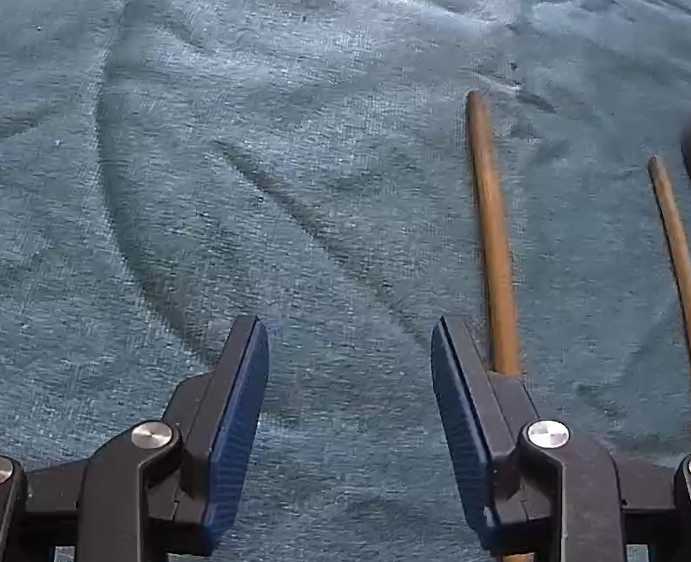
Is the spot at pixel (420,339) more remote from the camera than the spot at pixel (558,163)? Yes or no?
Answer:
No
Does the spot at pixel (654,486) appear closer to the camera than the spot at pixel (591,362) in this picture? Yes or no?
Answer:
Yes
Report the depth value at the spot at pixel (406,37). No need to be exact. Tell me briefly.
Answer:
Maybe 207 mm.
depth from camera for the spot at pixel (335,200)
No need to be exact. Answer in a sentence.
Answer:
That's 169 mm.
